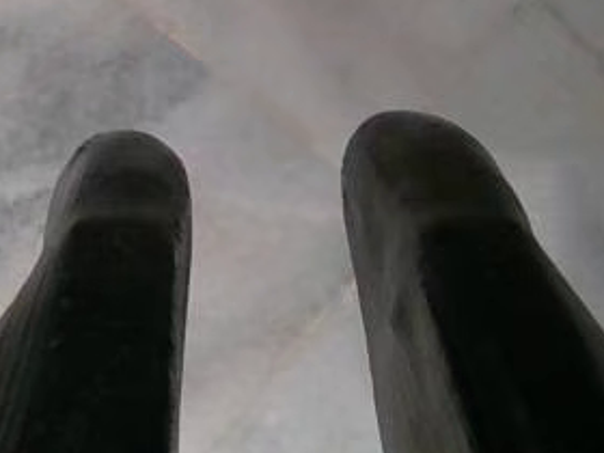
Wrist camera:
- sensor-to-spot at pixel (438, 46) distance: 65.2 centimetres
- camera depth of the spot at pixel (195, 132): 66.4 centimetres
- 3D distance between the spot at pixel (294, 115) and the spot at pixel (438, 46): 11.8 centimetres
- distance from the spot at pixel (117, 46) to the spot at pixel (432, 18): 24.0 centimetres
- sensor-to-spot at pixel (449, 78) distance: 65.2 centimetres
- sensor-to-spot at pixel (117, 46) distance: 66.6 centimetres
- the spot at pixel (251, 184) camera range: 66.3 centimetres
